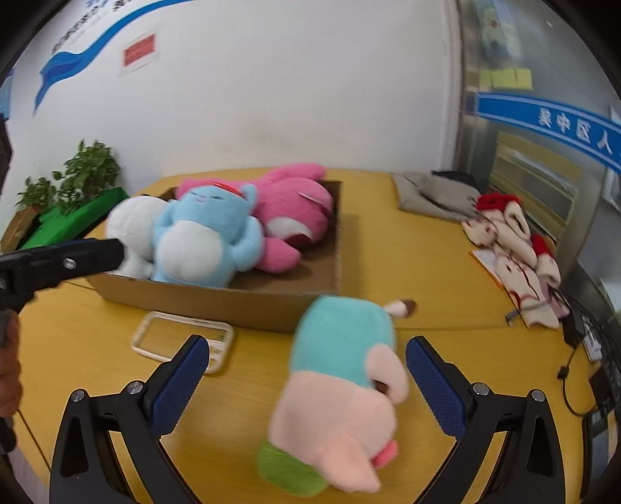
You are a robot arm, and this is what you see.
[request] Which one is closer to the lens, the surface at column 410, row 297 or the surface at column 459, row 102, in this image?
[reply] The surface at column 410, row 297
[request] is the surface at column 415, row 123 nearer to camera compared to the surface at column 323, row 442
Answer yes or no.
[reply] No
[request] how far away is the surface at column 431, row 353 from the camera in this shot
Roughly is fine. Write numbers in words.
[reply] Nine centimetres
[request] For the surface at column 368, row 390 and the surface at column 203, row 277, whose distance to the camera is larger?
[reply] The surface at column 203, row 277
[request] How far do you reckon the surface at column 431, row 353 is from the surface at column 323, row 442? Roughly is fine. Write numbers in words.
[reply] Ten centimetres
